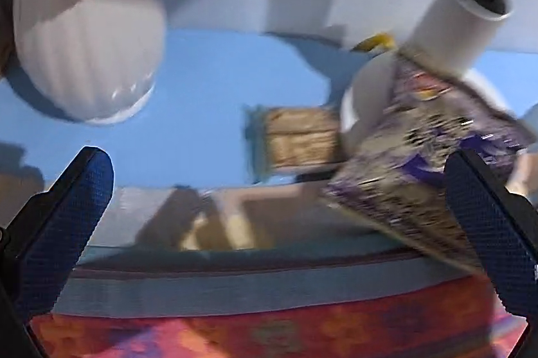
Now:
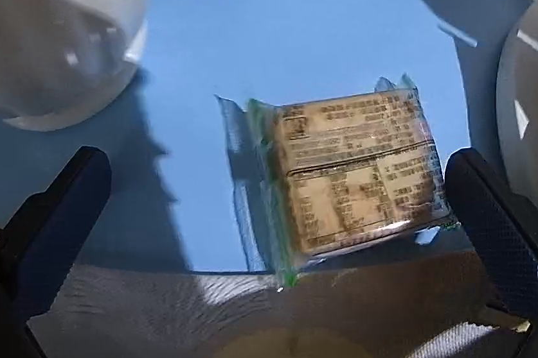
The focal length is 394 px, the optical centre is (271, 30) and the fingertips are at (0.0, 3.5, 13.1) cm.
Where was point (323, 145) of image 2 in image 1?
[286, 124]
